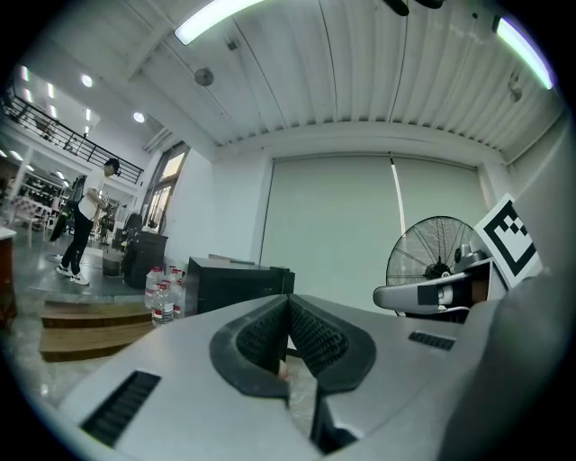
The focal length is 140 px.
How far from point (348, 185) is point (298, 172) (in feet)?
2.643

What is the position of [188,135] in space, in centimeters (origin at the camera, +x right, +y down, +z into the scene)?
(-174.3, -162.5, 179.8)

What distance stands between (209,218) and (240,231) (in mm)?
770

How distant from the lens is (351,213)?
1676 millimetres

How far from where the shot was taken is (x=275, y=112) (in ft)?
5.533

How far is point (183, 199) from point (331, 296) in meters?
3.425

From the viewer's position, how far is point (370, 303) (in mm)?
1348

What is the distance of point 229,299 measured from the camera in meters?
0.498

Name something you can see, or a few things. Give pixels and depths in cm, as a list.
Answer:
- fridge (236,287): 52.7 cm

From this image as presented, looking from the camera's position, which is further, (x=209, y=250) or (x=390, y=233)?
(x=209, y=250)

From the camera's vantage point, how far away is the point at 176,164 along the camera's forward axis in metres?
3.730

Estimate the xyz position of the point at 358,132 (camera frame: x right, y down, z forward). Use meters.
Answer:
(1.018, -1.377, 1.603)

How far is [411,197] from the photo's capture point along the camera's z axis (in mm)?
1486

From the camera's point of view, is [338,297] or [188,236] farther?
[188,236]

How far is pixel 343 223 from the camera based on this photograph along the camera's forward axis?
66.09 inches

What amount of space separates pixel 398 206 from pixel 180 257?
3714mm

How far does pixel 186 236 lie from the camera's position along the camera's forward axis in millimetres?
2269

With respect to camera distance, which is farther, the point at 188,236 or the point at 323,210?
the point at 188,236
